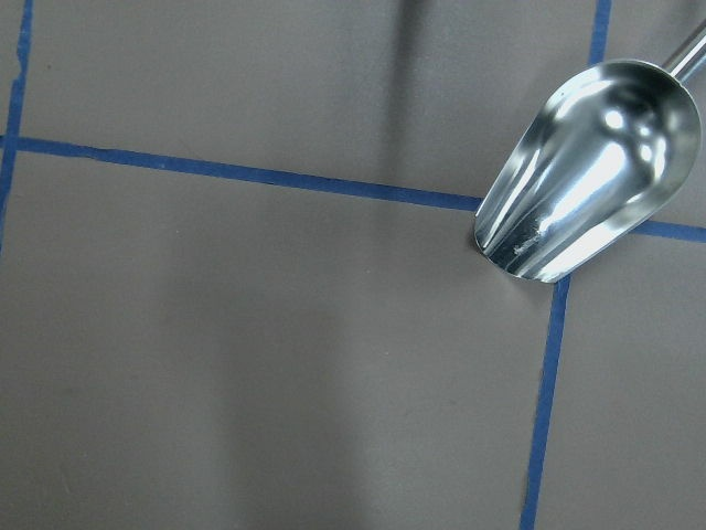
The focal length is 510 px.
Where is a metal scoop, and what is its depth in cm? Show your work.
Position in the image: (609, 149)
Opposite edges: (558, 89), (650, 214)
Apparent span = √((650 − 558)² + (214 − 89)²) = 155 px
Actual span ≈ 9.6 cm
Distance = focal length × actual span / apparent span = 510 × 9.6 / 155 = 31.6 cm
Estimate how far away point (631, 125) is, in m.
0.319
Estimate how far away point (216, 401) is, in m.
0.362
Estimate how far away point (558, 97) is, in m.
0.312
